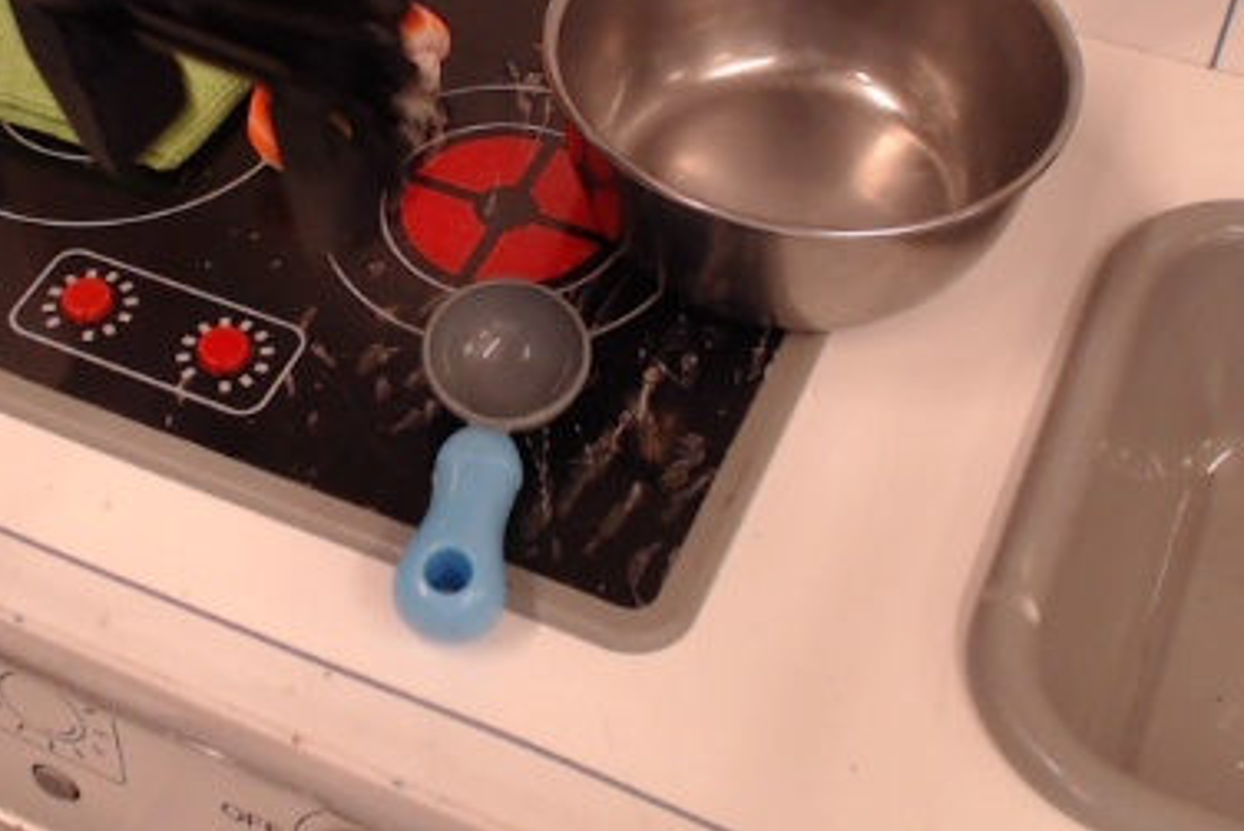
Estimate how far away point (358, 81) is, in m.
0.362
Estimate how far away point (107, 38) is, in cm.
40.5
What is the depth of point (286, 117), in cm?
36.3
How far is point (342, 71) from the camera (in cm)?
35.9
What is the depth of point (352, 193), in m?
0.375
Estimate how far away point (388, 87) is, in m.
0.360
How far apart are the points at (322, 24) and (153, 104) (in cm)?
8.6
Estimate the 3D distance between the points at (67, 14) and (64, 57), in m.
0.009
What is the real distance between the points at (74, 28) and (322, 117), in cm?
6.4
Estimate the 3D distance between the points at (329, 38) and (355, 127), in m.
0.017
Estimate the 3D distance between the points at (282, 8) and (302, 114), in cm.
2.0
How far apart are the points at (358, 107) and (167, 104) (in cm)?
7.8
